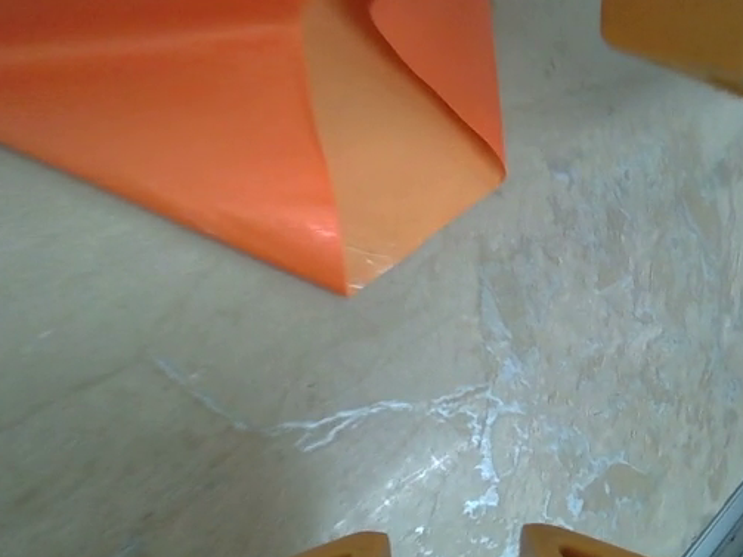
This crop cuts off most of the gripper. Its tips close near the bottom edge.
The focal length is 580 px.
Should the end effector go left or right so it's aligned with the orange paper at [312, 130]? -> left
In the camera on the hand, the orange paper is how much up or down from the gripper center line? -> 6.0 cm up
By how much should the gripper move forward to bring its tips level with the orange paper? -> 5.2 cm
